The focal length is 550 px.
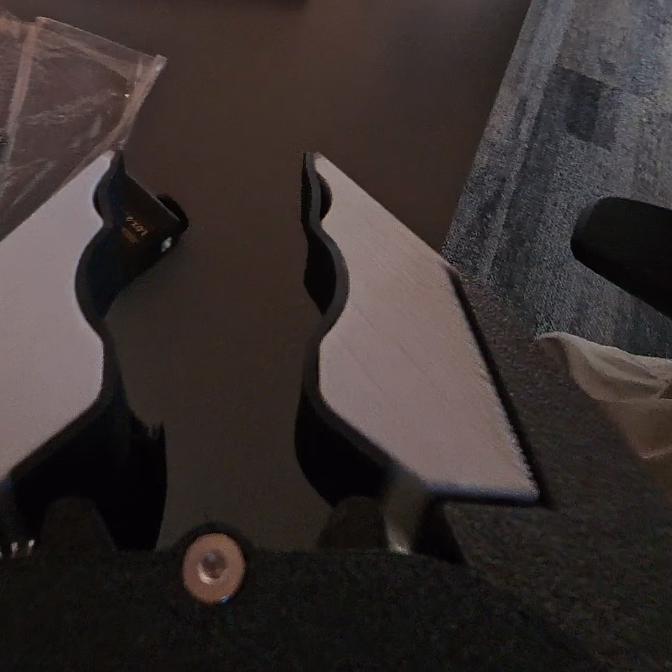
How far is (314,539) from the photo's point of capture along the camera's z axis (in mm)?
207

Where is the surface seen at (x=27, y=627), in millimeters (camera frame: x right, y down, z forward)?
(-27, 24, 50)

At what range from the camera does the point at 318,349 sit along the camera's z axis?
0.273ft

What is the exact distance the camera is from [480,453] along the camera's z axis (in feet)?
0.248

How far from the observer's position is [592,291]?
128.1 cm

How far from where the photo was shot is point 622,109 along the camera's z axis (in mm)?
1557

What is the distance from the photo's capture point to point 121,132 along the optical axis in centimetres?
24.2

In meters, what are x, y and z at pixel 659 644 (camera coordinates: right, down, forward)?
(0.027, 0.026, 0.065)

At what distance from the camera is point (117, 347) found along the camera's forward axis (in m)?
0.204

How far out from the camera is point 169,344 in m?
0.214

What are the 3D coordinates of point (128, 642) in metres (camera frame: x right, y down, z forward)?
(-0.018, 0.025, 0.051)

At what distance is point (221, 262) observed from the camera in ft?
0.763
